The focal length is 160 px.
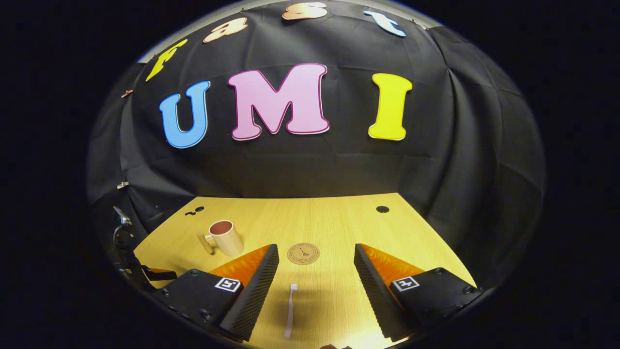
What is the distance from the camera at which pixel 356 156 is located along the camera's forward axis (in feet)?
1.845

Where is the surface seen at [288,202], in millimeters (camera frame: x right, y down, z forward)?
(-92, 114, 639)

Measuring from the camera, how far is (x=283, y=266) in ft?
1.072

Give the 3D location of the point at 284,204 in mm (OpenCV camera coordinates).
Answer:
(-108, 121, 624)

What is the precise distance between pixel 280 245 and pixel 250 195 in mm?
345

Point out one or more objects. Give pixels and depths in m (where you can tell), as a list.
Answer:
- cup (224,237): 0.319 m
- toothbrush (290,316)
- coaster (303,253): 0.373 m
- black cloth wall (310,165): 0.584 m

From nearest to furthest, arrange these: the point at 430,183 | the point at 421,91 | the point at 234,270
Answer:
the point at 234,270 < the point at 421,91 < the point at 430,183

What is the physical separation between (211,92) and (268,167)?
0.428 m

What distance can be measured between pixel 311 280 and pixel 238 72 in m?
0.752

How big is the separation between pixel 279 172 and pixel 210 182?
353 mm

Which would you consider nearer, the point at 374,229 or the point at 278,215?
the point at 374,229

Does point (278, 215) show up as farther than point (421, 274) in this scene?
Yes

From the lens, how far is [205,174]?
604 millimetres

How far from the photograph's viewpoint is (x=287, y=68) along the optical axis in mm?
400

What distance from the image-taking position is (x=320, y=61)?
393mm

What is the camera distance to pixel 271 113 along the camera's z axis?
479 millimetres

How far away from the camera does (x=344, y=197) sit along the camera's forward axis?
655 millimetres

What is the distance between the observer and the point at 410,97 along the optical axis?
0.435m
